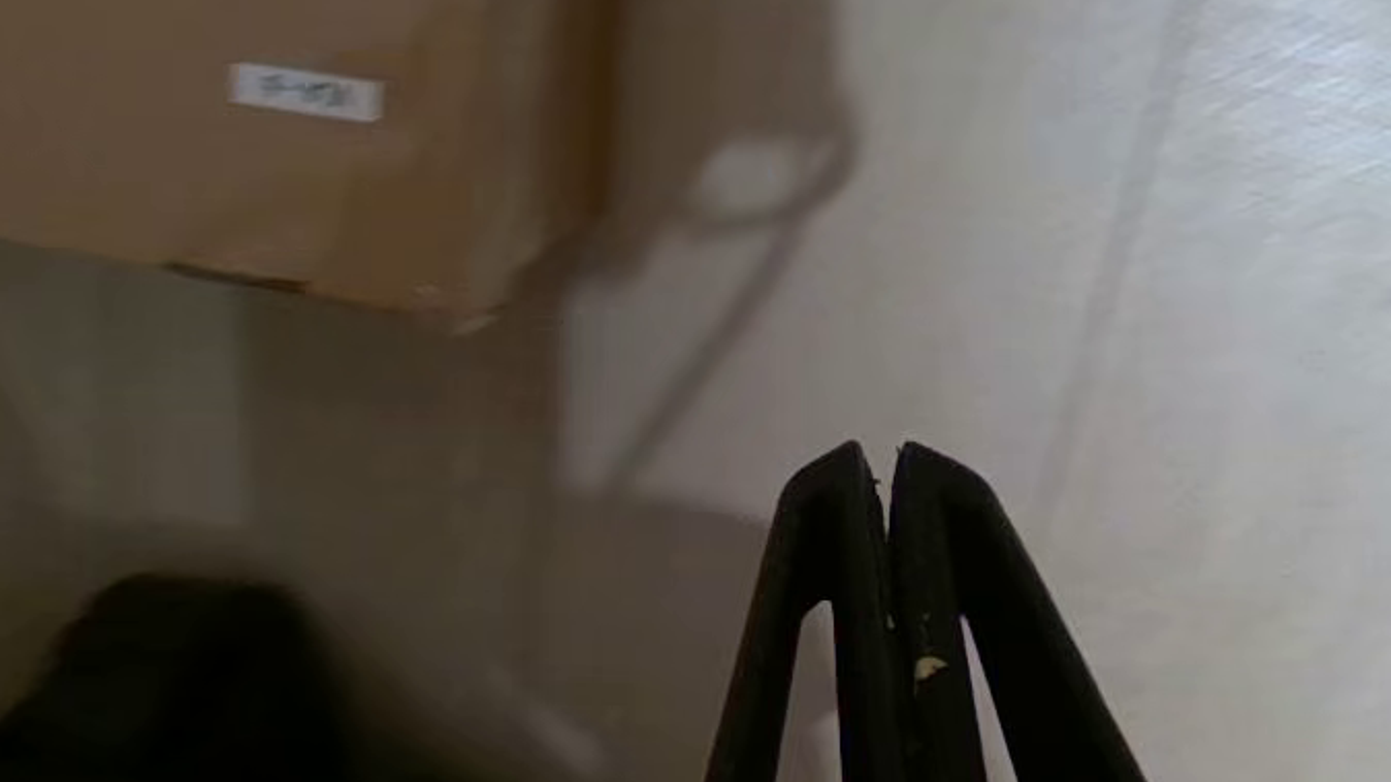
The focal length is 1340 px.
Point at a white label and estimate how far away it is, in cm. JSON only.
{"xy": [304, 91], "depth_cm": 36.0}
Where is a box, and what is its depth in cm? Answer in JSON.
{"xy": [166, 25], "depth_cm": 35.9}
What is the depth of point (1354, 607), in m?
0.536
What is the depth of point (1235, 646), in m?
0.552
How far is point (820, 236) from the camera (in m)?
0.507
